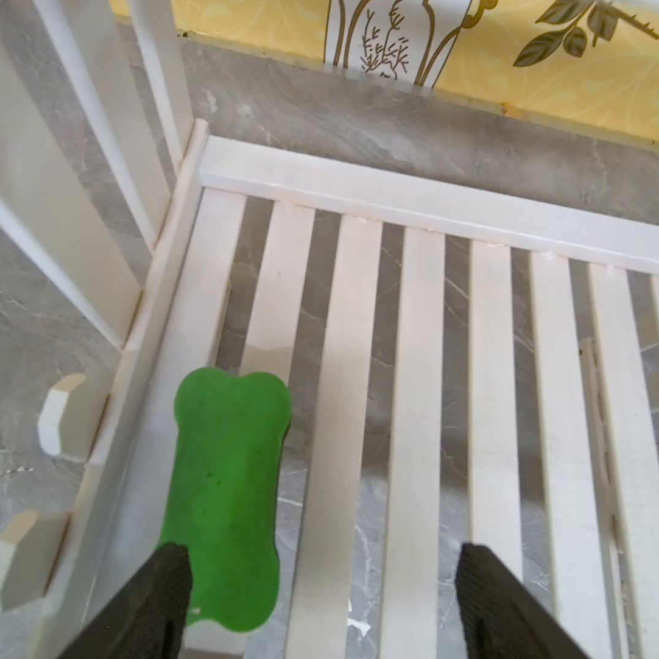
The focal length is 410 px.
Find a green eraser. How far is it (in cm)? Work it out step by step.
Pixel: (230, 412)
Opposite edges: (168, 496), (276, 503)
Apparent span = √((276 − 168)² + (503 − 496)²) = 108 px
True span ≈ 3.4 cm
Distance from the camera = focal length × true span / apparent span = 410 × 3.4 / 108 = 12.9 cm
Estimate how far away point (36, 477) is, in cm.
25.7
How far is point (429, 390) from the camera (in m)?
0.168
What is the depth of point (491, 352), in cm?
17.7
